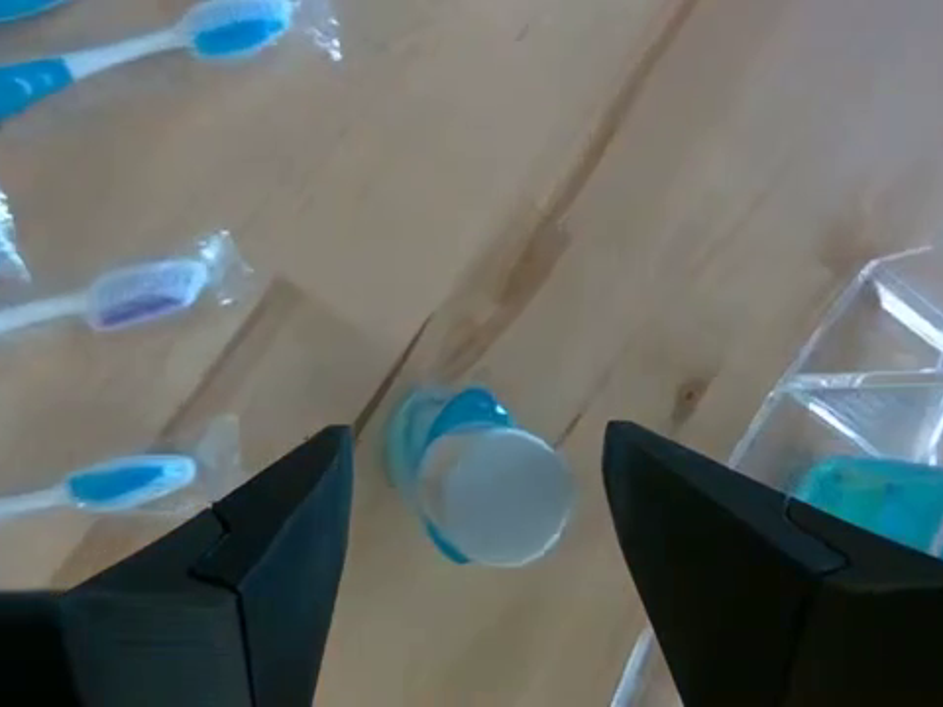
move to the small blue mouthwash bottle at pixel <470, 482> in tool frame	left: 0.4 cm, down: 0.5 cm and forward: 0.0 cm
